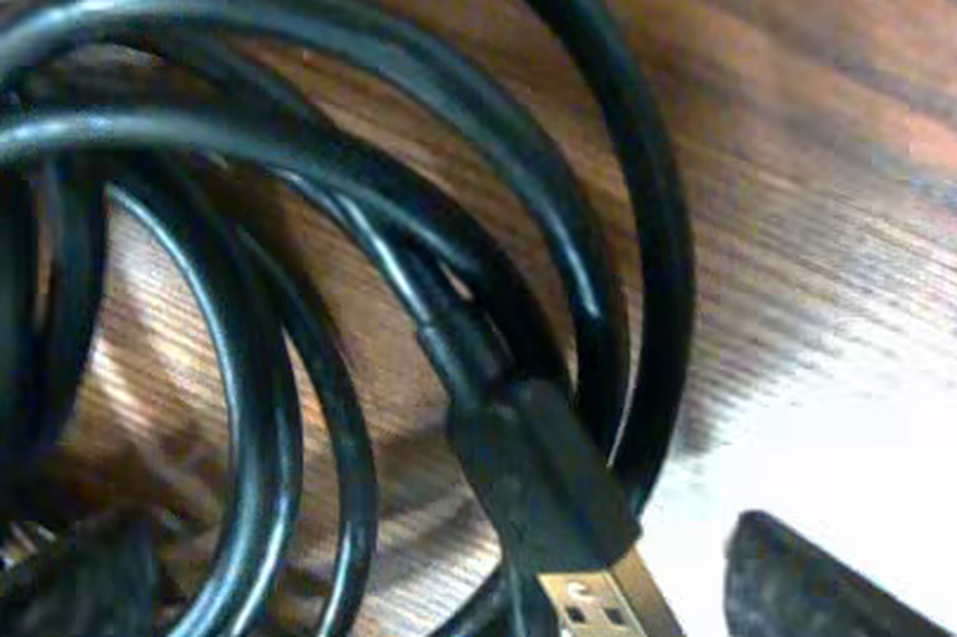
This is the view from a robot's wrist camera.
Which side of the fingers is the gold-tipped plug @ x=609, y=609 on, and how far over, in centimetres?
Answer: 1.8 centimetres to the right
